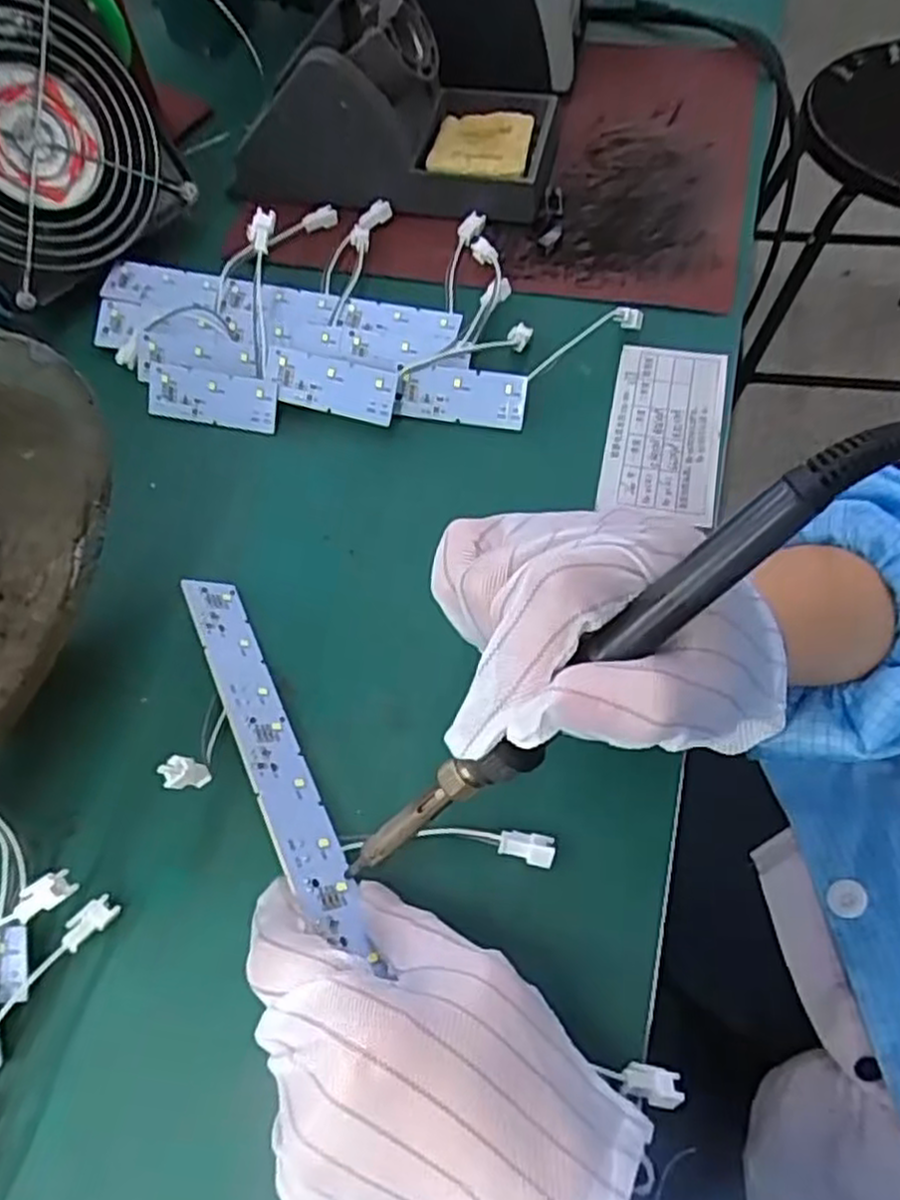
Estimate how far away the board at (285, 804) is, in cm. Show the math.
Endpoints: (200, 580), (351, 955)
Actual span ~ 14.9 cm
Span in the image = sqrt((351 - 200)**2 + (955 - 580)**2) = 404 px
Focal length ~ 770 px
Distance = focal length * actual span / span in the image = 770 * 14.9 / 404 = 28.4 cm
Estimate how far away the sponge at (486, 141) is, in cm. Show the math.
Endpoints: (434, 140), (530, 149)
Actual span ~ 5.4 cm
Span in the image = sqrt((530 - 434)**2 + (149 - 140)**2) = 96 px
Distance = focal length * actual span / span in the image = 770 * 5.4 / 96 = 43.3 cm
